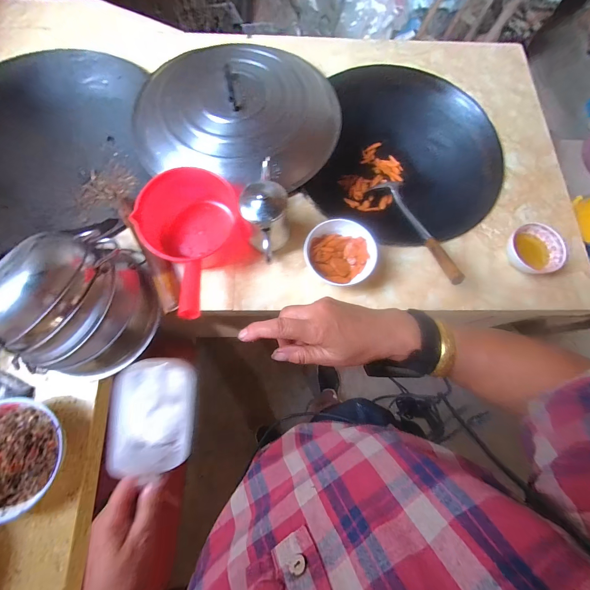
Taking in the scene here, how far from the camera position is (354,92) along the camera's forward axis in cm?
84.7

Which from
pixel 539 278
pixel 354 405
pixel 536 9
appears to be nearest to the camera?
pixel 354 405

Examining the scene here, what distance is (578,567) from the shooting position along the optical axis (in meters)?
0.148

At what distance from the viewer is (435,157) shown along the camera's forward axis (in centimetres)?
82.3

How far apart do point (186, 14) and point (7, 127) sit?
41.87 inches

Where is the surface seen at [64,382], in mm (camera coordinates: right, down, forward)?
(-455, 172, 562)

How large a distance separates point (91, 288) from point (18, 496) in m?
0.356

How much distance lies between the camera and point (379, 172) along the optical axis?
856mm

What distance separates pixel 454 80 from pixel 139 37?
3.333ft

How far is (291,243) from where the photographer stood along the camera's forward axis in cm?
62.2

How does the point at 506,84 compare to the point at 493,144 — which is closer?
the point at 493,144

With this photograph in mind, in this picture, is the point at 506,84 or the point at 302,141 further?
the point at 506,84

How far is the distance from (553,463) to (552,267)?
0.538 meters

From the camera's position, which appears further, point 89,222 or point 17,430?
point 89,222

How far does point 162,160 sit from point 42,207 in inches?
16.96

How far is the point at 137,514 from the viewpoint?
0.900 ft

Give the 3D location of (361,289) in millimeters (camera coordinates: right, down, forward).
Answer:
(141, -13, 605)

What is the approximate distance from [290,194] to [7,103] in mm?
811

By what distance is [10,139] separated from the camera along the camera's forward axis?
0.777 meters

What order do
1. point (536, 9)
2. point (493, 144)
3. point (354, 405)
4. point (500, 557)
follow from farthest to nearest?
point (536, 9), point (493, 144), point (354, 405), point (500, 557)

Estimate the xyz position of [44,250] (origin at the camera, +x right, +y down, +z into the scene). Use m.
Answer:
(-0.418, -0.074, 0.476)

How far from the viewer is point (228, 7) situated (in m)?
1.509

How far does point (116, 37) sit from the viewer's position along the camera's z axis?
36.52 inches
